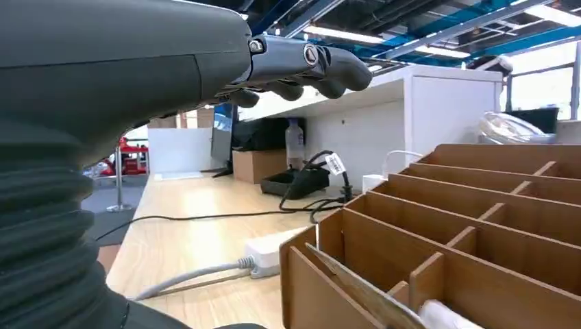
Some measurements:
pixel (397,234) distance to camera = 17.7 cm.
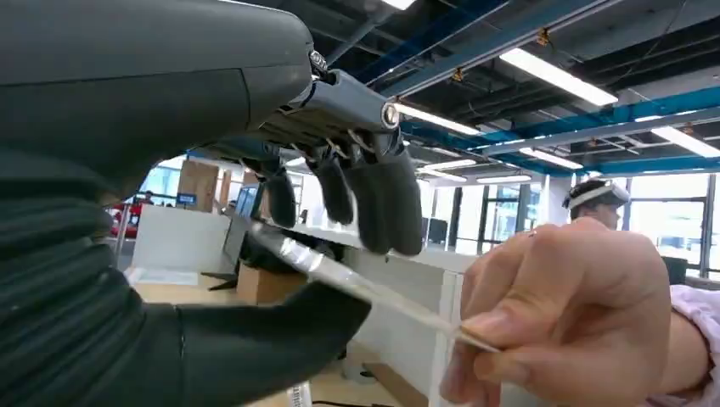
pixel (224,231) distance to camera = 138.2 cm.
